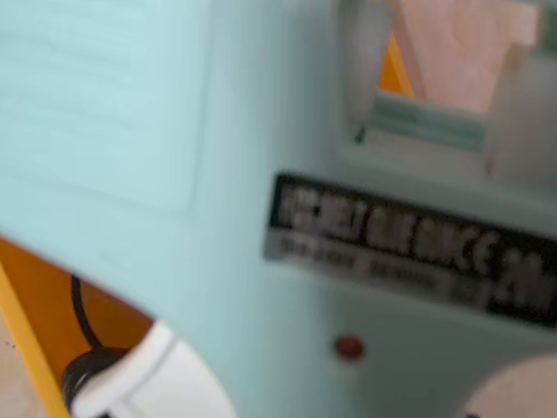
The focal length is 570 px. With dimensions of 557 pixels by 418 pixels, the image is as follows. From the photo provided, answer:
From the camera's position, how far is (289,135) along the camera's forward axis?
5.7 centimetres

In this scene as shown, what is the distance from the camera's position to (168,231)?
6.4 centimetres

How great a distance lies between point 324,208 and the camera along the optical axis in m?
0.06

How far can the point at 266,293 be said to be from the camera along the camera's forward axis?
2.50 inches

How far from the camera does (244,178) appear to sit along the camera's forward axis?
0.194 feet

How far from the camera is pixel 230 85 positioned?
0.06 m

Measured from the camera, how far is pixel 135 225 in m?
0.06

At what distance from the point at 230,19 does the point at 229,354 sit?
0.04 meters

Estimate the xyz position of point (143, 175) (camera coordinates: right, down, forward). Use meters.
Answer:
(-0.014, -0.004, 0.062)

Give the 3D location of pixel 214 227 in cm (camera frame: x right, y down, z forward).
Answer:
(-0.6, 0.1, 6.2)

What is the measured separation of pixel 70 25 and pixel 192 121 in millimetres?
15

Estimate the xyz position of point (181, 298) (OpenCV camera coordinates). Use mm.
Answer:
(-10, 9, 67)

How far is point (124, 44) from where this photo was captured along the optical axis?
0.06 m

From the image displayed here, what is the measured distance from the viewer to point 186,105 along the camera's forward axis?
2.28 inches
